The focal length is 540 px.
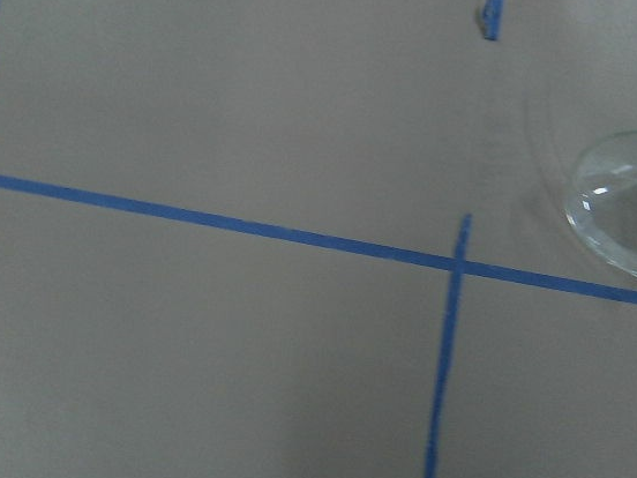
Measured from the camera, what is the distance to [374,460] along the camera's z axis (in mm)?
402

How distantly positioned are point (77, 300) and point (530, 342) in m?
0.350

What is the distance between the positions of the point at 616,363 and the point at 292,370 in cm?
24.2

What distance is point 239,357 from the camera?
414 millimetres

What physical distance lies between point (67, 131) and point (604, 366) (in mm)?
452

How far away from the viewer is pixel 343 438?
0.405 meters

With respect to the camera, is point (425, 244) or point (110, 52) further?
point (110, 52)

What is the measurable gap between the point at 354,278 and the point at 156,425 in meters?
0.190

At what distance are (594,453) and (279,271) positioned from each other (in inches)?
10.65

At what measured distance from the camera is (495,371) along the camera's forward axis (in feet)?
1.305

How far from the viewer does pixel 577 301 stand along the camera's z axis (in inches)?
15.55

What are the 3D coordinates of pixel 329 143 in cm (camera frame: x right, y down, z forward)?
(0.9, -7.4, 41.6)

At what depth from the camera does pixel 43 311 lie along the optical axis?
42.9 centimetres

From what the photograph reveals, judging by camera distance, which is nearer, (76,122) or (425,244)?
(425,244)

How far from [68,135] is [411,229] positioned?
0.281m

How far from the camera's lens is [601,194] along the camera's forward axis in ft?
1.300

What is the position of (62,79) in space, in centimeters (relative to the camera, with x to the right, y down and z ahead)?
(-20.4, -12.8, 43.6)

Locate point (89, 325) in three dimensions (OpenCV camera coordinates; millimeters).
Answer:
(-179, 67, 425)

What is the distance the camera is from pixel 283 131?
419mm

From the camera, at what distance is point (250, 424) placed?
0.411m
